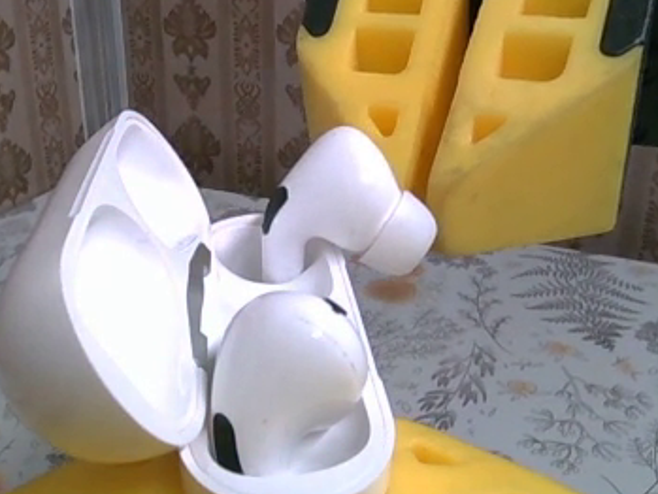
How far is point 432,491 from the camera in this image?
0.08 metres

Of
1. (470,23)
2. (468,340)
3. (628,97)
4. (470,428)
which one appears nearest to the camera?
(628,97)

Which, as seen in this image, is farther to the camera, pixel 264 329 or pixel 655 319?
pixel 655 319

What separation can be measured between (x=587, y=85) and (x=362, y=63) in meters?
0.04

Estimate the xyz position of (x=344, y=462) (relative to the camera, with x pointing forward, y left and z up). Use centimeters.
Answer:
(7.4, -0.1, -2.1)

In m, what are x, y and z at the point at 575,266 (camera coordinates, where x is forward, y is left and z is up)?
(0.630, -0.204, -0.016)

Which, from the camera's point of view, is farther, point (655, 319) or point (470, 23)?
point (655, 319)

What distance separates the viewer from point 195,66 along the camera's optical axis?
2.643 ft

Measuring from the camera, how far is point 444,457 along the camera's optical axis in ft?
0.27

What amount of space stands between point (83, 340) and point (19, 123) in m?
0.77

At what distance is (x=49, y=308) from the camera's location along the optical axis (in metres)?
0.06

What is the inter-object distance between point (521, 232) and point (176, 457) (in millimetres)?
67

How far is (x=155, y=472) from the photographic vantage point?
77 millimetres

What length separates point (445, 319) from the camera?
1.800 ft

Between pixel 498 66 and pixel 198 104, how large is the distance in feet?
2.43

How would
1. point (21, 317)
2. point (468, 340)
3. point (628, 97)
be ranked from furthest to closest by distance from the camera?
point (468, 340) > point (628, 97) > point (21, 317)

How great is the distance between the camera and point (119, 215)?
8.0cm

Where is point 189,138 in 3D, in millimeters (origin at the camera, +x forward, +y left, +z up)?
(846, 164, 127)

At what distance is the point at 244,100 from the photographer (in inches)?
31.43

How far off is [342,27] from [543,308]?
1.558ft

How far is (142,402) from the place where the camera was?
6.6 cm

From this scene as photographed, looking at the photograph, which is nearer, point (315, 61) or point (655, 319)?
point (315, 61)

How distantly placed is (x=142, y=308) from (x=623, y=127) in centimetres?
8.0
